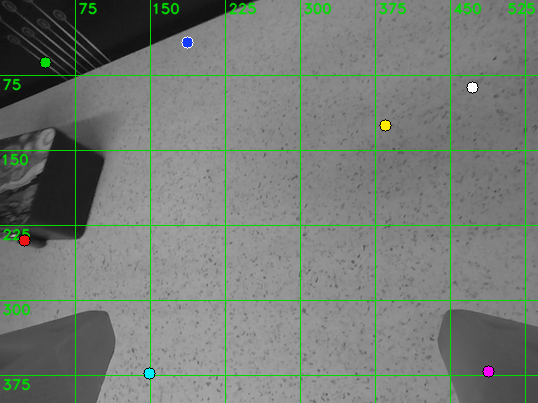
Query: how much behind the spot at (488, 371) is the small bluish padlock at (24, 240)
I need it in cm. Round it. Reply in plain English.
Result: Looks like 36 cm.
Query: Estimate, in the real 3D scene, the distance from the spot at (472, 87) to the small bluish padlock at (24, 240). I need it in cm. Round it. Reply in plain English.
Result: Approximately 55 cm.
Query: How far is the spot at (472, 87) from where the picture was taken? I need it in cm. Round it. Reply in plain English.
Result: Roughly 29 cm from the viewpoint.
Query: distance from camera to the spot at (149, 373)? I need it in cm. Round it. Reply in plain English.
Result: Its depth is about 32 cm.
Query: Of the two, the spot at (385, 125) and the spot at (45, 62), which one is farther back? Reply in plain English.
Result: It would be the spot at (45, 62).
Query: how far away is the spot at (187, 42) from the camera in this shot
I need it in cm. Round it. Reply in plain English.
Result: Around 49 cm.
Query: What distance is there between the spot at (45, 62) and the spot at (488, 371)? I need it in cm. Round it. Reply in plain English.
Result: Around 74 cm.
